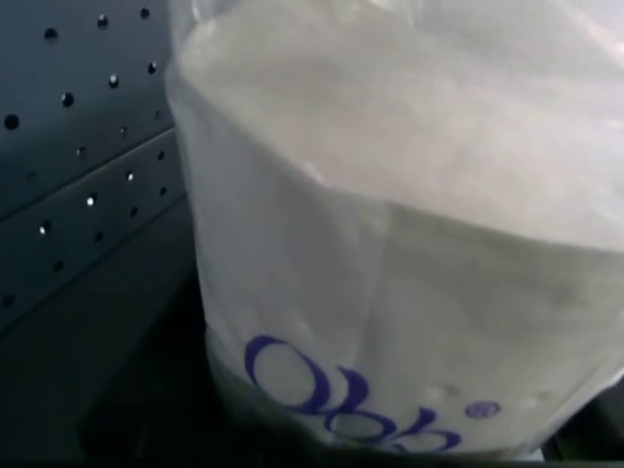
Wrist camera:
| lens-to-point at (109, 163) distance | 8.7 inches |
| nearer to lens (the point at (102, 107) / the point at (173, 196)) | the point at (102, 107) |
| camera depth of the point at (25, 350) | 7.5 inches |
| distance from camera to the point at (156, 229) | 10.2 inches |
| straight-line distance the point at (34, 111) to the point at (126, 317) | 3.8 inches |
